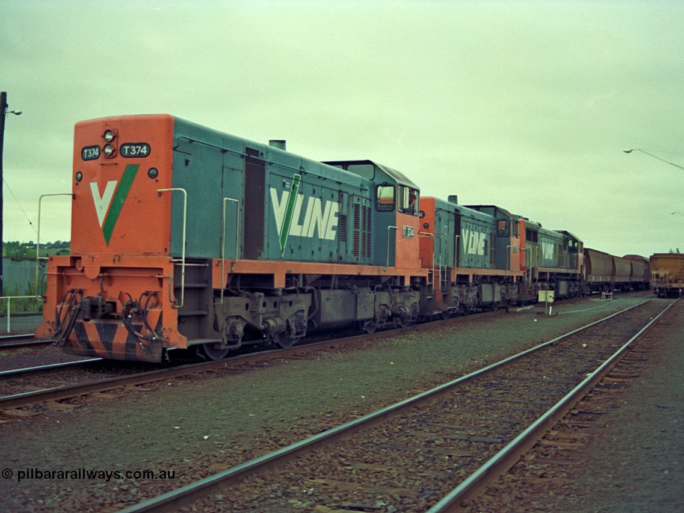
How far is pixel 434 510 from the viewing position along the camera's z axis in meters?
3.64

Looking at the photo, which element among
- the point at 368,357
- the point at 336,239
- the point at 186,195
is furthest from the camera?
the point at 336,239

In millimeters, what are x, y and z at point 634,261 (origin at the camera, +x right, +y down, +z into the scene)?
(25308, 415, 54494)

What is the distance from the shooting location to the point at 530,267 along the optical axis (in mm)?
26609

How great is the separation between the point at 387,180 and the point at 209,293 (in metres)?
6.61

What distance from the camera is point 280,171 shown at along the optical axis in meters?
10.9

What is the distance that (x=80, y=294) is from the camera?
28.2 feet

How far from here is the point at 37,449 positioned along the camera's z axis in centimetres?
496

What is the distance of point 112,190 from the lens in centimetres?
880

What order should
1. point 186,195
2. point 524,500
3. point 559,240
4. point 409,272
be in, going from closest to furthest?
point 524,500 → point 186,195 → point 409,272 → point 559,240

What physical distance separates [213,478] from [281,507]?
0.51 meters

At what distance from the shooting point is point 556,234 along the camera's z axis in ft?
107

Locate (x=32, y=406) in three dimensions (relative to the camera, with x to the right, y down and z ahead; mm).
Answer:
(-3094, 1496, 6412)

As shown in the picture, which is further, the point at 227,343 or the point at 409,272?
the point at 409,272

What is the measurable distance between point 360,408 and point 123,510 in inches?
137

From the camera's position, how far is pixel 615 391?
26.0 feet

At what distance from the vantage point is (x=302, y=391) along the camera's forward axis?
7.55 metres

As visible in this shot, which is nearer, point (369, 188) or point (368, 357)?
point (368, 357)

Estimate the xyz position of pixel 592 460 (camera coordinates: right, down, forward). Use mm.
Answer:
(1971, 1602, 4953)

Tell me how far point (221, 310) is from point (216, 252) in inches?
38.0

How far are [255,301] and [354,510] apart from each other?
6.16m

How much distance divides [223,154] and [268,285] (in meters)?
2.20

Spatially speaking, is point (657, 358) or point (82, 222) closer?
point (82, 222)
